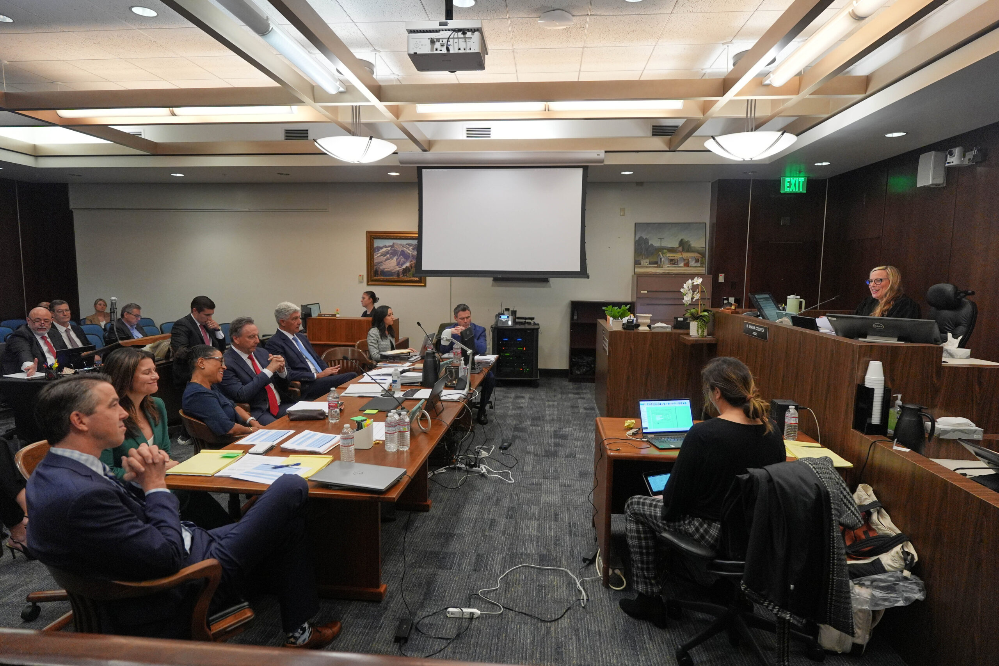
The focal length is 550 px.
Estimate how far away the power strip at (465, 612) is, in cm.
276.3
